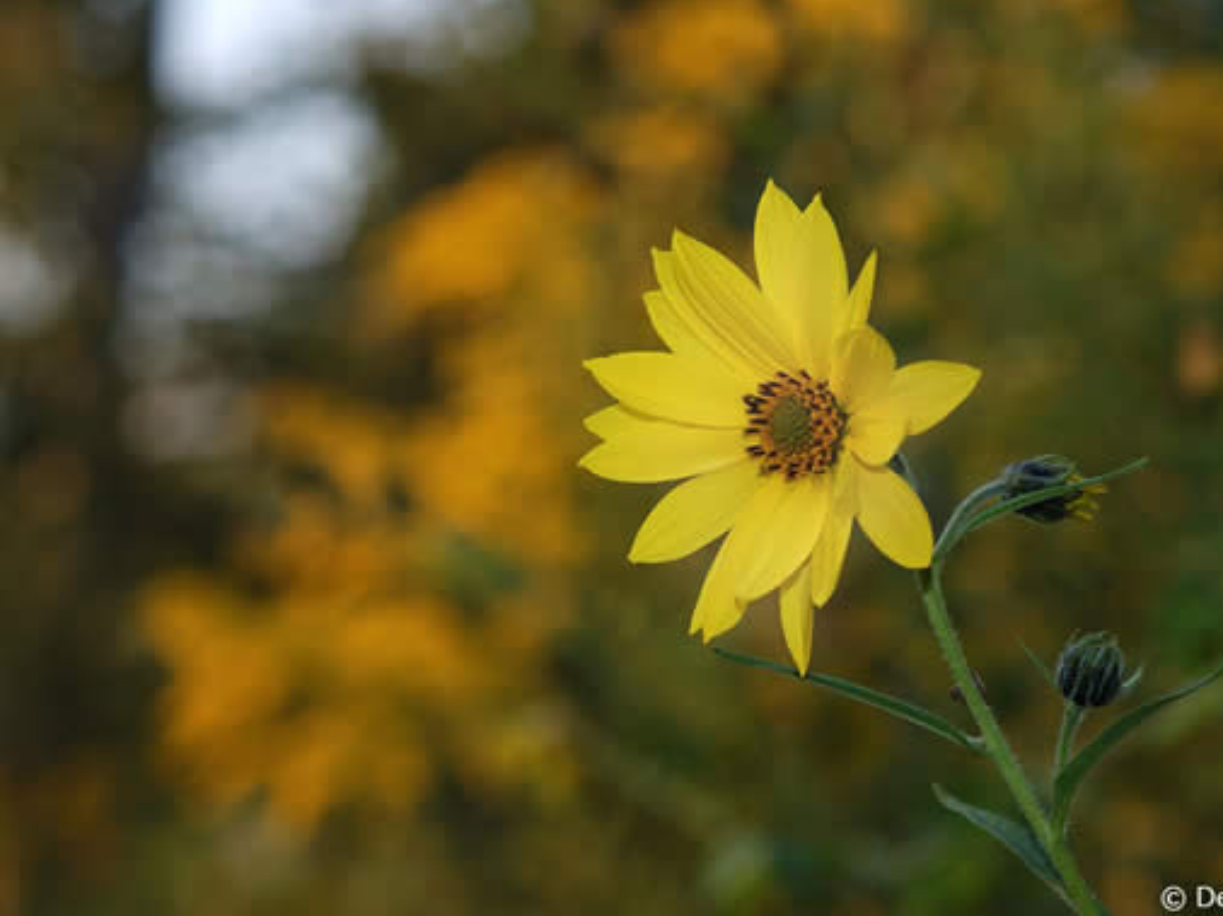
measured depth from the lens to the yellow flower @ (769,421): 24.8 cm
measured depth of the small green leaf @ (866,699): 23.0 cm
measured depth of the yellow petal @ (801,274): 24.9 cm
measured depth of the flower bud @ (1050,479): 24.4 cm
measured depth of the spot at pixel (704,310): 25.4 cm
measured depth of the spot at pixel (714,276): 25.0 cm
